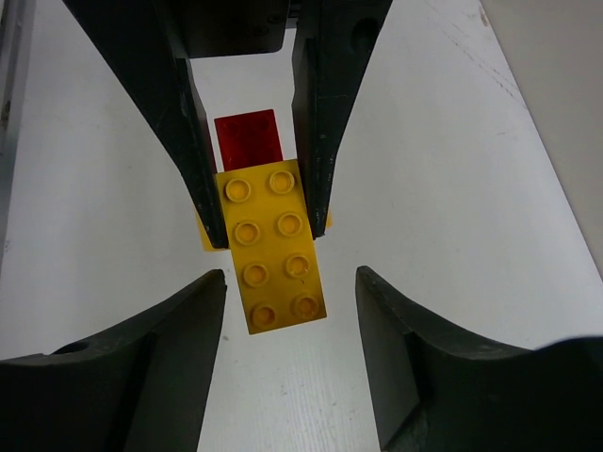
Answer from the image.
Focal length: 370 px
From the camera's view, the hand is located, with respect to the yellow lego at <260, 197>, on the right.
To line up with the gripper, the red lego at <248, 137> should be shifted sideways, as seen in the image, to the right.
